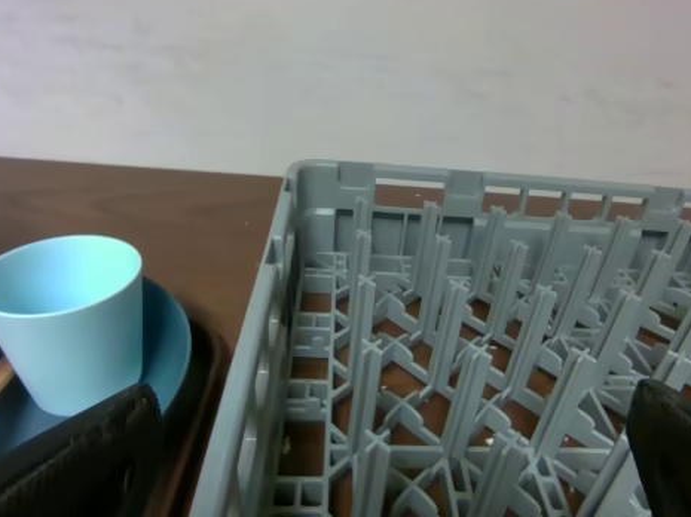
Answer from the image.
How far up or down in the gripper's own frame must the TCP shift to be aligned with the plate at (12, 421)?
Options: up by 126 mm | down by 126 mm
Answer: down by 126 mm
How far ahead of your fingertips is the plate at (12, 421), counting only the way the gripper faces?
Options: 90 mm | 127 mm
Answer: 127 mm
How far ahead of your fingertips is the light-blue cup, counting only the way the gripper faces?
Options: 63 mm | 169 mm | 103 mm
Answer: 169 mm
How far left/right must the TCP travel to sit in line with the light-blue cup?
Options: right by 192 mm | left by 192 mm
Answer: left by 192 mm
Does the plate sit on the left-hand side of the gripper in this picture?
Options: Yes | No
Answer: Yes
